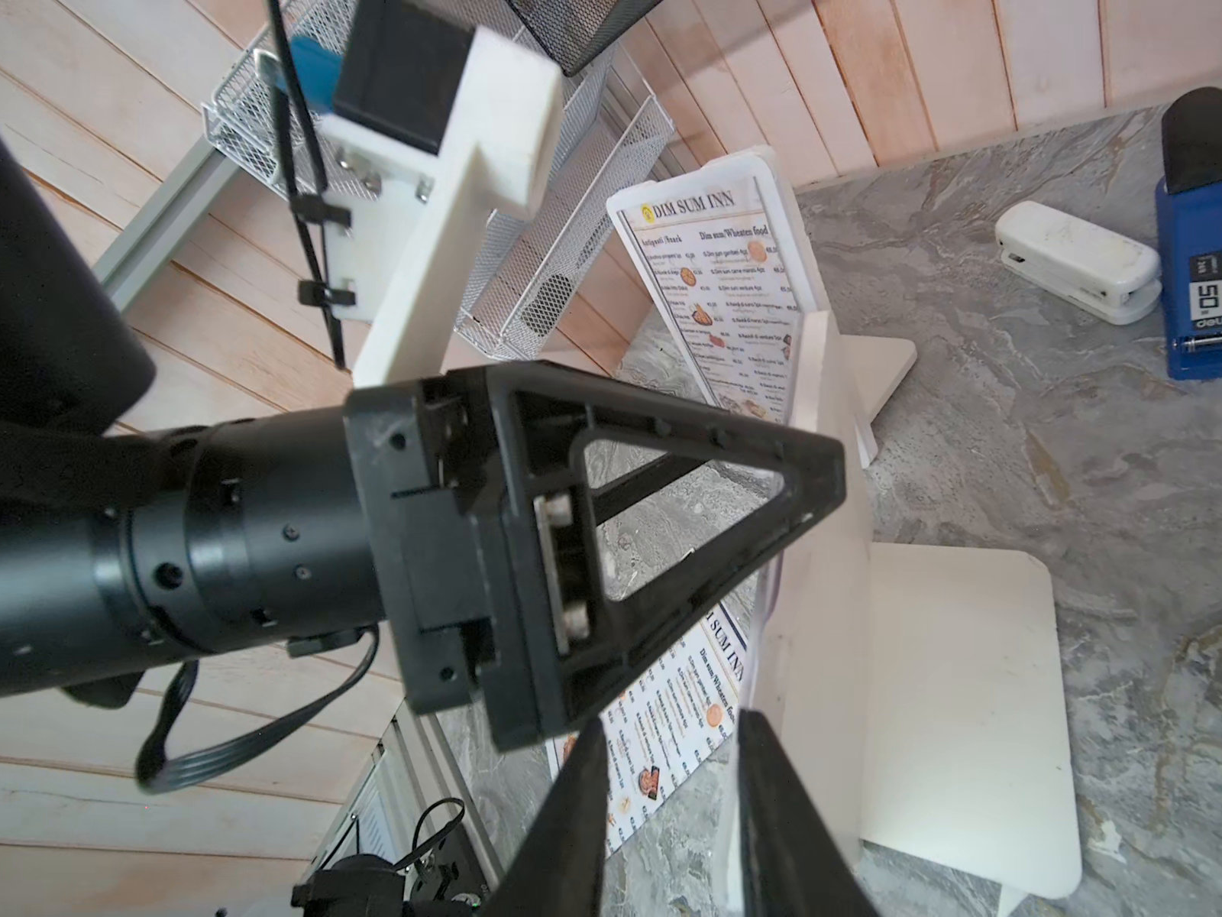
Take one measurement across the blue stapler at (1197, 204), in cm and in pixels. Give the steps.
Physical size ≈ 15.1 cm
Opposite edges: (1187, 93), (1213, 377)
Apparent size = √((1213 − 1187)² + (377 − 93)²) = 285 px
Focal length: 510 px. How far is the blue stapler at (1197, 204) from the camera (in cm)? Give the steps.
Distance from the camera = focal length × physical size ÷ apparent size = 510 × 15.1 ÷ 285 = 27.0 cm
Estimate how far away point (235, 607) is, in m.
0.113
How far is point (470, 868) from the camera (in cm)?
43.5
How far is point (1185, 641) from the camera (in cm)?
23.6
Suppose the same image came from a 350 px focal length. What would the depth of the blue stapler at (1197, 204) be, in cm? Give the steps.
Distance from the camera = focal length × physical size ÷ apparent size = 350 × 15.1 ÷ 285 = 18.5 cm
